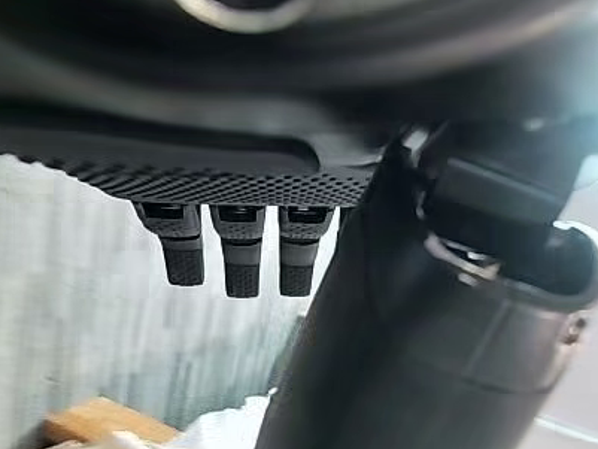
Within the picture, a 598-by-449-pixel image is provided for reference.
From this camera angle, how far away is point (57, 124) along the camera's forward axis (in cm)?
6.3

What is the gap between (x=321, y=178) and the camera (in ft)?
0.26

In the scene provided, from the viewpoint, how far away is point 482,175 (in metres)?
0.06

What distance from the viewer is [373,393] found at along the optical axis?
6.1 centimetres

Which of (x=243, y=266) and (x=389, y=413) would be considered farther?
(x=243, y=266)

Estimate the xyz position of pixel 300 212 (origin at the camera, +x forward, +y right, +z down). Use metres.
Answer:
(0.152, 0.000, -0.004)

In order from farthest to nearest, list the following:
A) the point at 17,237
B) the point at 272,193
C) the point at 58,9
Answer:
1. the point at 17,237
2. the point at 272,193
3. the point at 58,9

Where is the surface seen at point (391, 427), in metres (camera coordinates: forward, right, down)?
(0.061, 0.013, 0.029)

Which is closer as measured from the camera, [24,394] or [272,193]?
[272,193]

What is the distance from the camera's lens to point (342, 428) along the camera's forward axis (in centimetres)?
6.3

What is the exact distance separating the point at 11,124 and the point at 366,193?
0.05 m

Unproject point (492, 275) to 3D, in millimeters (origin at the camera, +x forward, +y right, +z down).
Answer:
(61, 26, 7)

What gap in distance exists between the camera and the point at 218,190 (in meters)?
0.09

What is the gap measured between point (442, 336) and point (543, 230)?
0.065 ft

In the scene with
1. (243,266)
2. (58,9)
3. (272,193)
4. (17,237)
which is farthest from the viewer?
(17,237)

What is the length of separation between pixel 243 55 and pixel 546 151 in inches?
1.57

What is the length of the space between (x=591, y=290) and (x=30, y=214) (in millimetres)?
919

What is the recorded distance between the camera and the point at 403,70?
0.189ft

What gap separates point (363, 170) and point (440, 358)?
0.103ft

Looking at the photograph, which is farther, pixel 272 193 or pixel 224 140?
pixel 272 193

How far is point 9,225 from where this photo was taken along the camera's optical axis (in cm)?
78.7

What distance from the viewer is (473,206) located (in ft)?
0.20

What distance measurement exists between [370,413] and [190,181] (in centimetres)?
5.1
